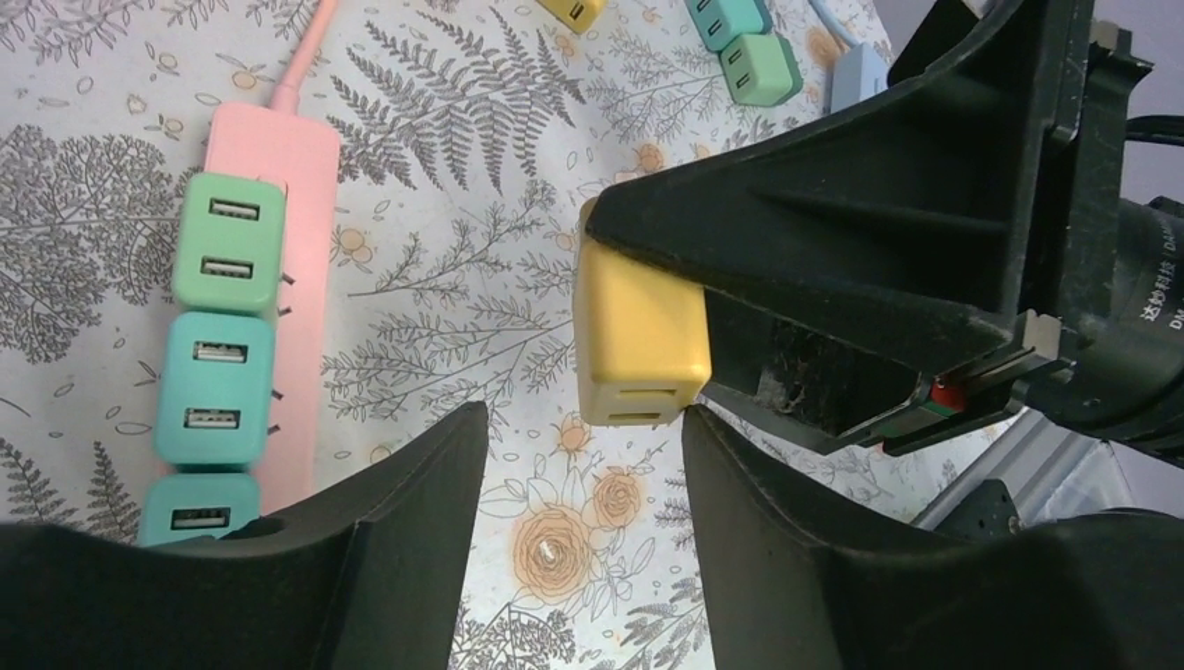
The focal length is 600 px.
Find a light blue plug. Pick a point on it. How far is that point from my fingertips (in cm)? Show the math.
Where the fingertips would meet: at (586, 417), depth ≈ 14.9 cm
Light blue plug: at (219, 355), depth ≈ 16.2 cm
Ahead = object depth - fingertip depth = 16.2 - 14.9 = 1.3 cm
Right of the fingertips ≈ -10.0 cm
Down from the fingertips ≈ -1.5 cm
Total distance = √(ahead² + right² + down²) = √(1.3² + (-10.0)² + (-1.5)²) = 10.2 cm
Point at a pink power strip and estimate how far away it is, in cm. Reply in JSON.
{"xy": [277, 147], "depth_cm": 22.5}
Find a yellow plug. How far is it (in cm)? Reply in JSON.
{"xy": [642, 349], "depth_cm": 12.5}
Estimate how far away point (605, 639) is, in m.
0.275
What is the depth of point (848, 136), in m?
0.132
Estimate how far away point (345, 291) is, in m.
0.253
